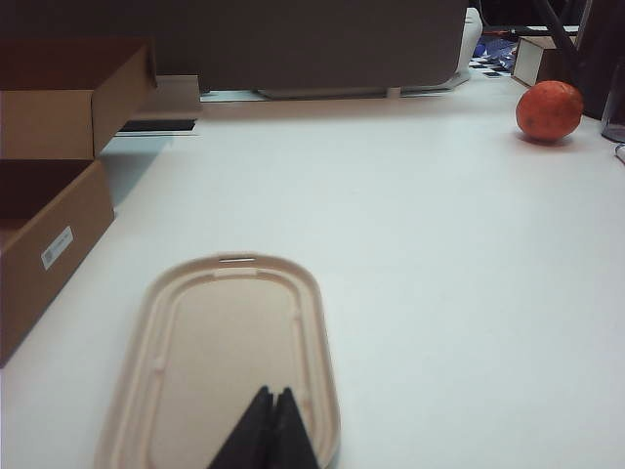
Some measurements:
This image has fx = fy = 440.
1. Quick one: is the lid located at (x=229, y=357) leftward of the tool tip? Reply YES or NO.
YES
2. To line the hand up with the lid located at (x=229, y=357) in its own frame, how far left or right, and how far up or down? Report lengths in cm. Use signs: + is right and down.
(-5.0, 13.4)
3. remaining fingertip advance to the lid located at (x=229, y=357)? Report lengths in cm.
13.7
